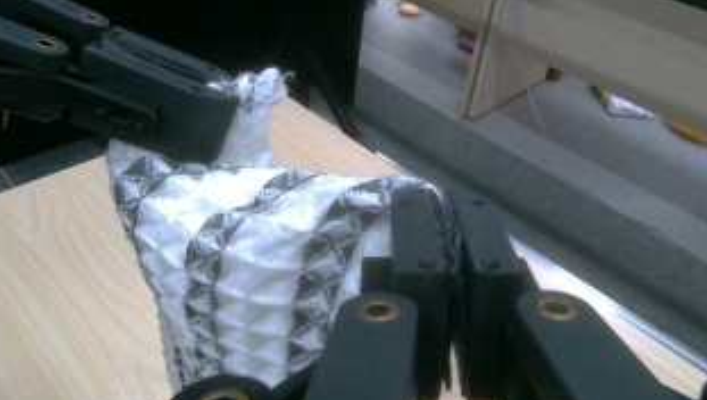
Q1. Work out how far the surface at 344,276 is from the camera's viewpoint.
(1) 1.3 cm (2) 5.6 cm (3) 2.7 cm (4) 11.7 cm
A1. 4

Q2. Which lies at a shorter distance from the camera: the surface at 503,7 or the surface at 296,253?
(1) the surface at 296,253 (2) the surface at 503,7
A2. 1

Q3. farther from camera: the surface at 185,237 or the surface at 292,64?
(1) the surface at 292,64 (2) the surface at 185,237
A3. 1

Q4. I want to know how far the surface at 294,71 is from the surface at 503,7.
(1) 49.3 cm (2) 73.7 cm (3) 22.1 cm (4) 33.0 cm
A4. 2

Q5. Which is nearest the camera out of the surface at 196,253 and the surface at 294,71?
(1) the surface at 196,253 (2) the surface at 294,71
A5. 1

